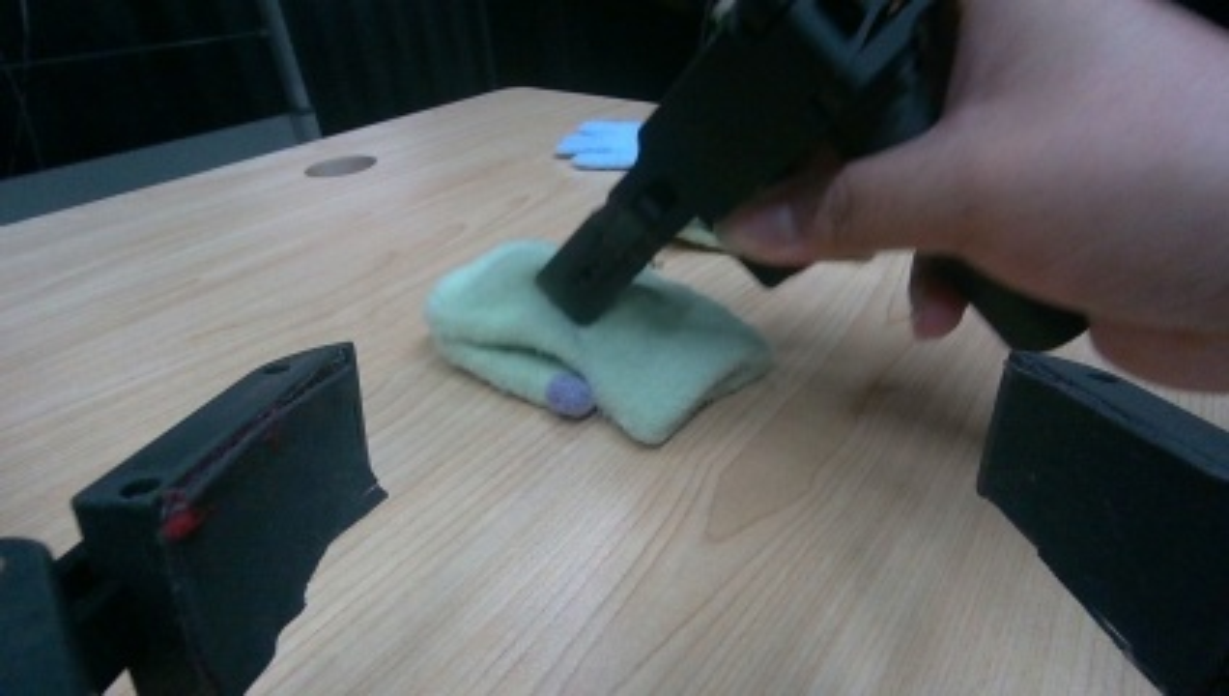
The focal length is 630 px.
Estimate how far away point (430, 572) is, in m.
0.158
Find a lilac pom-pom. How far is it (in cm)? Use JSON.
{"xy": [569, 395], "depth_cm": 19.8}
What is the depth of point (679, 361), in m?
0.198
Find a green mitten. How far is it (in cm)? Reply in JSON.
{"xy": [668, 355], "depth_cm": 20.0}
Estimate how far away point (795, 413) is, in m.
0.201
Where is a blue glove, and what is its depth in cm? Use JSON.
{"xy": [604, 146], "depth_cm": 42.5}
